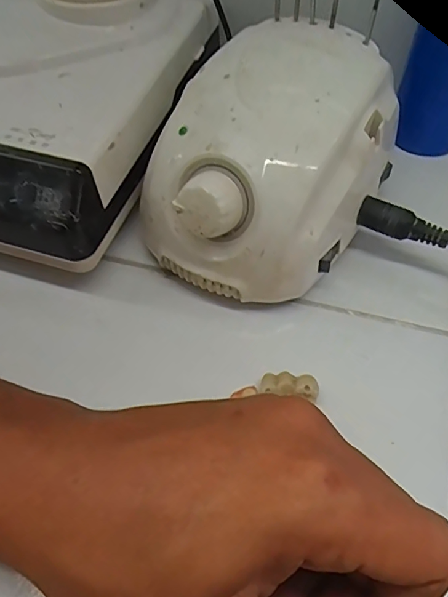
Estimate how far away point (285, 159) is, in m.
0.209
